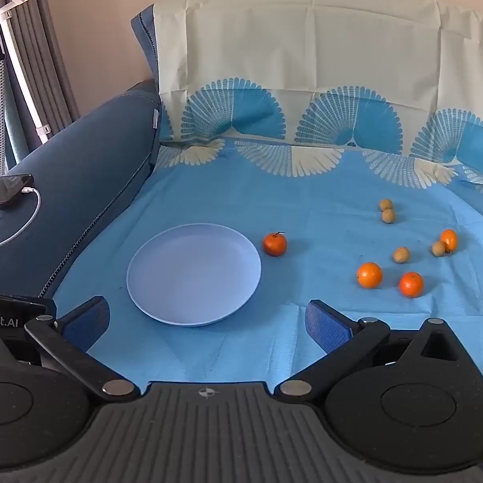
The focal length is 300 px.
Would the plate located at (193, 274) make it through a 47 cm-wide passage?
Yep.

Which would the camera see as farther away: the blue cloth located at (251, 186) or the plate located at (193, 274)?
The blue cloth.

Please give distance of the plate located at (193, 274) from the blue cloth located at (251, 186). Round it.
25 cm.

